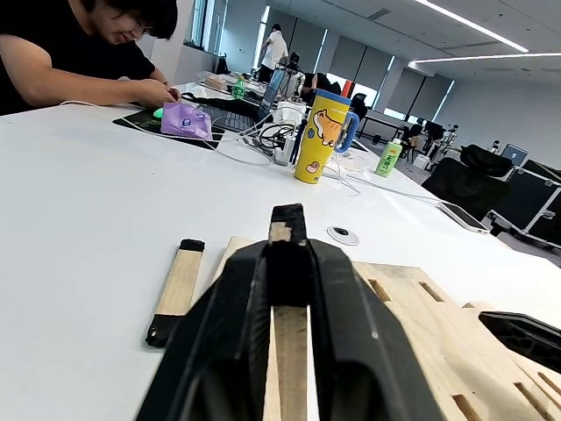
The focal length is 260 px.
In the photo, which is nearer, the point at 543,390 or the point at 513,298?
the point at 543,390

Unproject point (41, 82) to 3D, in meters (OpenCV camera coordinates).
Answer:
(-0.575, -0.344, 0.616)

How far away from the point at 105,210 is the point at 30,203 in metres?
0.071

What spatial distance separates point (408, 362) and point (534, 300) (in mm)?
592

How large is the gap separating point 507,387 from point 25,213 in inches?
19.77

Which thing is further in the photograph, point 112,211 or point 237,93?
point 237,93

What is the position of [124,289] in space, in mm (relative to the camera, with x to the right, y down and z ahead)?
(-141, 53, 233)

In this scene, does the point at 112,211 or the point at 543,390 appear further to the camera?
the point at 112,211

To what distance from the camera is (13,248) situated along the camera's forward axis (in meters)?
0.235

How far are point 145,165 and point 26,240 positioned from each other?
0.854ft

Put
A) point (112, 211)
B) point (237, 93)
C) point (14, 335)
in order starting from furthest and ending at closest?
point (237, 93), point (112, 211), point (14, 335)

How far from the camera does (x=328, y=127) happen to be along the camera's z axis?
24.34 inches

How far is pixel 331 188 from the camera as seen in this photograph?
2.327ft

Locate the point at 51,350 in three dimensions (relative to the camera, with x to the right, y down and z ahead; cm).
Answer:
(-15.6, 8.0, 17.5)

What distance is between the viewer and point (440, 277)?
1.437ft

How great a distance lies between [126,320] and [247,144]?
72.8cm

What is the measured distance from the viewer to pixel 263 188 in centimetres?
55.5

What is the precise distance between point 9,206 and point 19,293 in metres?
0.139

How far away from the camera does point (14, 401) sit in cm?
14.4

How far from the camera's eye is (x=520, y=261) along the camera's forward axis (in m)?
0.625

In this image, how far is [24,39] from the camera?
59.4cm

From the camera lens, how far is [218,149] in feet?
2.317

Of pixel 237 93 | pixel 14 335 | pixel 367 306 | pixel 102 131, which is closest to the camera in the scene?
pixel 367 306
